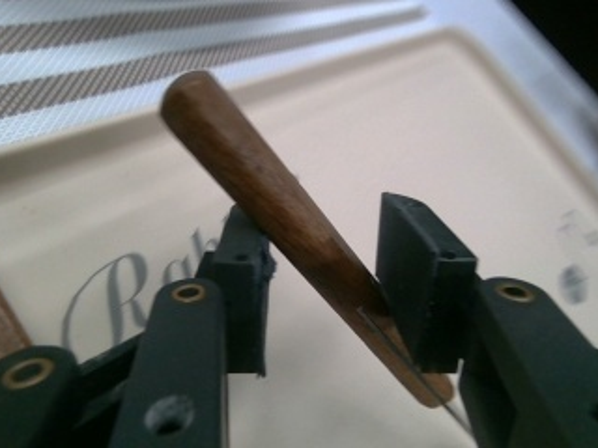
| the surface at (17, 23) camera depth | 13.1 centimeters |
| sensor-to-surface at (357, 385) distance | 13.7 centimeters |
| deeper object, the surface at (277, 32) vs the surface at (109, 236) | the surface at (277, 32) |
